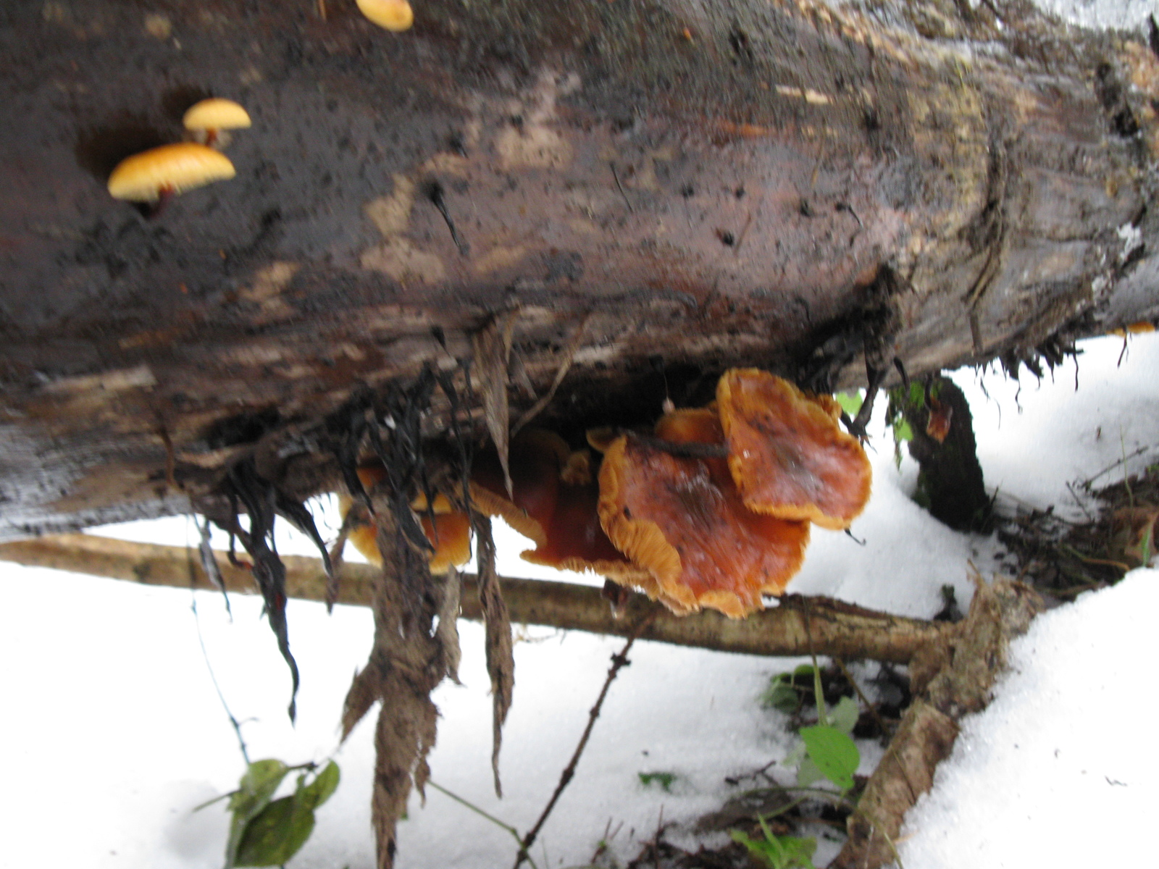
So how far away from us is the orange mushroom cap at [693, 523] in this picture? around 22.9 cm
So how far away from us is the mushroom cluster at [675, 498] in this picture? around 22.6 cm
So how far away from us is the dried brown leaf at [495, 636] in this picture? around 24.8 cm
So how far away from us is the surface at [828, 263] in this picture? around 20.6 cm
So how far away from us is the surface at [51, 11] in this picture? around 12.7 cm
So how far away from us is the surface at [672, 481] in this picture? around 22.6 cm
